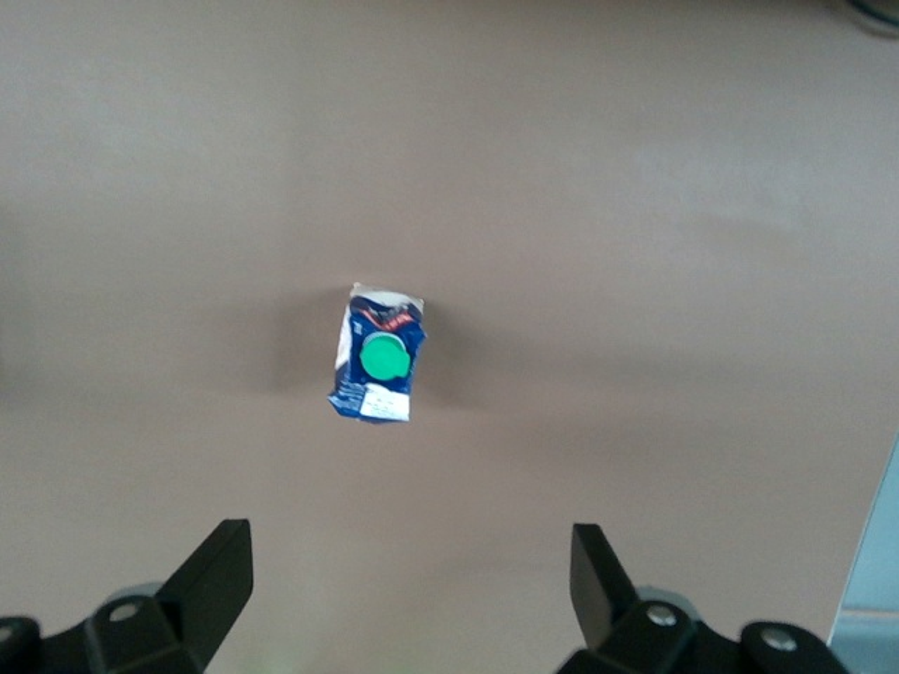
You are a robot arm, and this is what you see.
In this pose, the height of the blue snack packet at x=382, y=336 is 19.6 centimeters.
